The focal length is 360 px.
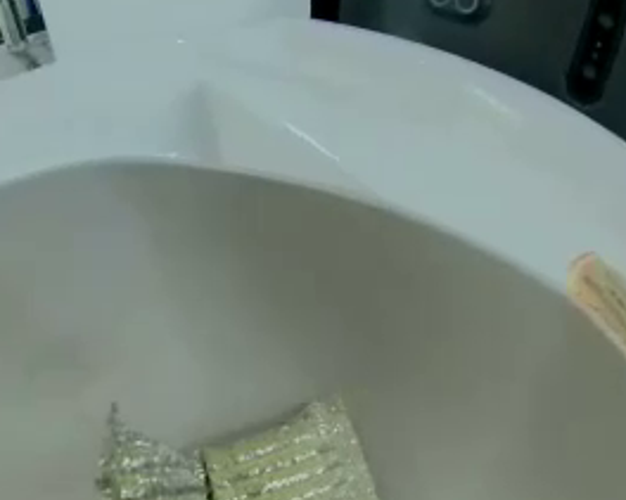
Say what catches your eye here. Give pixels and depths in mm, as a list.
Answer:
- scrubber (295, 491): 92 mm

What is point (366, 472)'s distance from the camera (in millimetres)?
103

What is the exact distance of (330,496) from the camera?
9.5 cm

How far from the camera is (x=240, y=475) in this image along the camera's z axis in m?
0.090

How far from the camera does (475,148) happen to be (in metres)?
0.158

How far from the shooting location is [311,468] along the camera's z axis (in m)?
0.098
